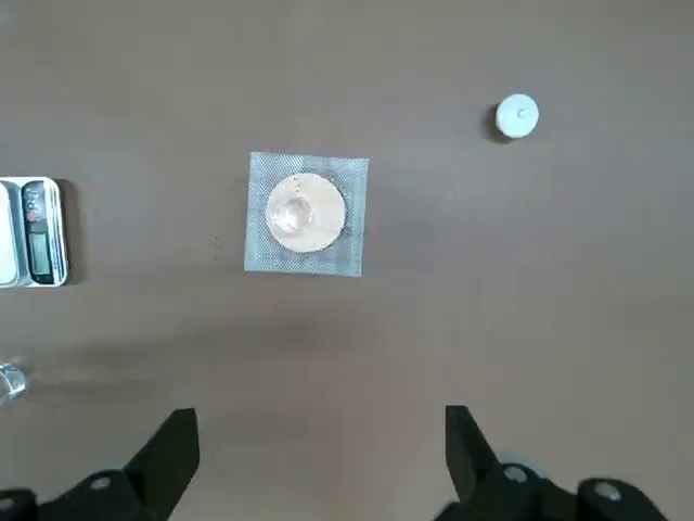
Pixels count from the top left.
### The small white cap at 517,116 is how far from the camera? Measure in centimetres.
51.8 centimetres

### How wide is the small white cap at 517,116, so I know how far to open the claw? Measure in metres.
0.054 metres

